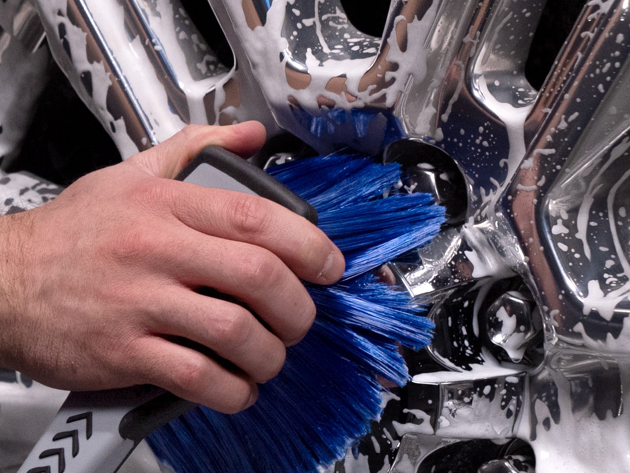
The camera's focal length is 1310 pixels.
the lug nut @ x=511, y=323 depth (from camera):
48.8 cm
